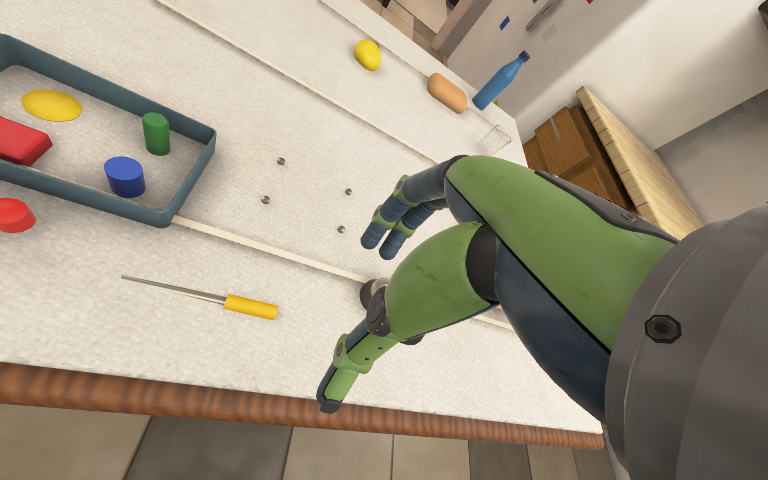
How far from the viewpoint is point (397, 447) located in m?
1.148

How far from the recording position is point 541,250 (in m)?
0.062

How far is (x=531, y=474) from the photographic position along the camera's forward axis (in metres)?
1.435

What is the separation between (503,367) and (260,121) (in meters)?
0.627

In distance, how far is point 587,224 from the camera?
6.1 cm

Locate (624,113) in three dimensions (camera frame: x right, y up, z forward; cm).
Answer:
(153.6, 80.8, 180.9)

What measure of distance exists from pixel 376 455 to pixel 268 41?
1.360 m

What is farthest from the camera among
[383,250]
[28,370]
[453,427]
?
[453,427]

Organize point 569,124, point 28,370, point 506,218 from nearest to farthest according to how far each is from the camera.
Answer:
point 506,218, point 28,370, point 569,124

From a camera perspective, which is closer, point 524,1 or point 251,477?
point 251,477

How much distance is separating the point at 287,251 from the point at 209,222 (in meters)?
0.105

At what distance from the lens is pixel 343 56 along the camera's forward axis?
2.347 ft

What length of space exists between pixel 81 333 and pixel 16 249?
0.331ft

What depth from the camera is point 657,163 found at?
192.6 cm

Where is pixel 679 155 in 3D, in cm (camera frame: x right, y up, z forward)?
(213.7, 61.1, 204.9)

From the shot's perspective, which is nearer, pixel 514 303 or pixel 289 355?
pixel 514 303

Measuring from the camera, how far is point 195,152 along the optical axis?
40.1 cm

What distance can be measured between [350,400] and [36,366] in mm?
305

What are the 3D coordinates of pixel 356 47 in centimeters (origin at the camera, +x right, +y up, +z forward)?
(-7.1, 49.4, 72.7)

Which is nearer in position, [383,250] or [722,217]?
[383,250]

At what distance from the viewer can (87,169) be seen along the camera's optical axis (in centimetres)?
32.5

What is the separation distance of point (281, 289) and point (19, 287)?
0.231 m

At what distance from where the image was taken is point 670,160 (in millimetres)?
2086
